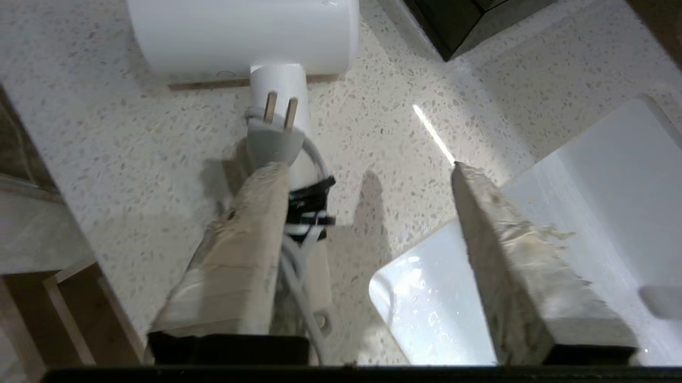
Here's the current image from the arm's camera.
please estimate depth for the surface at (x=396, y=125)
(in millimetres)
240
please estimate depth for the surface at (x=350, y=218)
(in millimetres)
223
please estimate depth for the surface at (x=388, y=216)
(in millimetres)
226
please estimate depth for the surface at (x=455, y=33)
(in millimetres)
231
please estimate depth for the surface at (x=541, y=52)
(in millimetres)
264
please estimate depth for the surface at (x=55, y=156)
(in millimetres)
214
